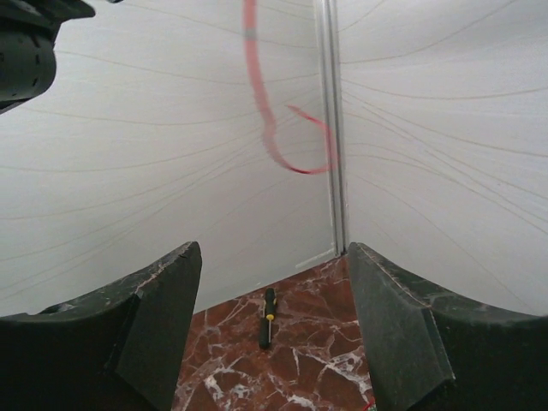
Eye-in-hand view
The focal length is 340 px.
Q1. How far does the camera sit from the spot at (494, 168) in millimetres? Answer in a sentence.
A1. Its depth is about 458 millimetres.

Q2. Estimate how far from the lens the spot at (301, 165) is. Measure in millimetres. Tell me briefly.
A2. Roughly 792 millimetres.

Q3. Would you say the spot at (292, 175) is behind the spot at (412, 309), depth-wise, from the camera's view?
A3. yes

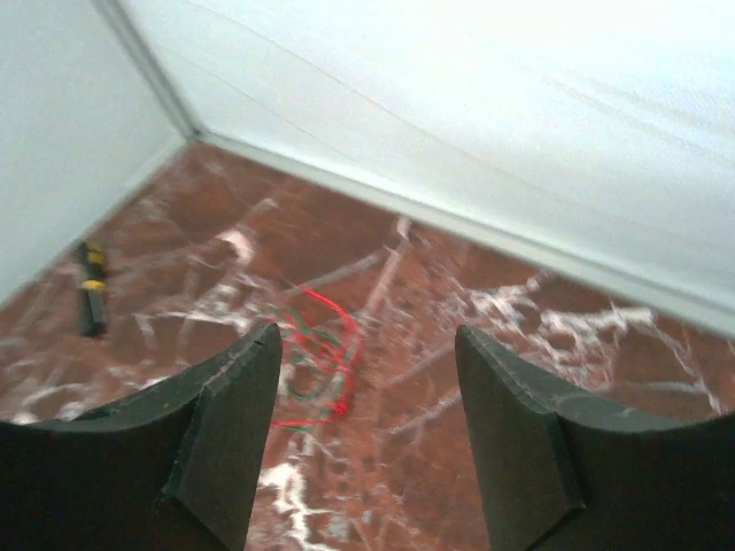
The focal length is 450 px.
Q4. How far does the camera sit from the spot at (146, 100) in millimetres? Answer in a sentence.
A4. Its depth is about 682 millimetres.

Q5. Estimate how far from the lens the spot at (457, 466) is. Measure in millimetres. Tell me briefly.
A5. Roughly 102 millimetres.

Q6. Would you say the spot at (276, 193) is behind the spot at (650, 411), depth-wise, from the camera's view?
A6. yes

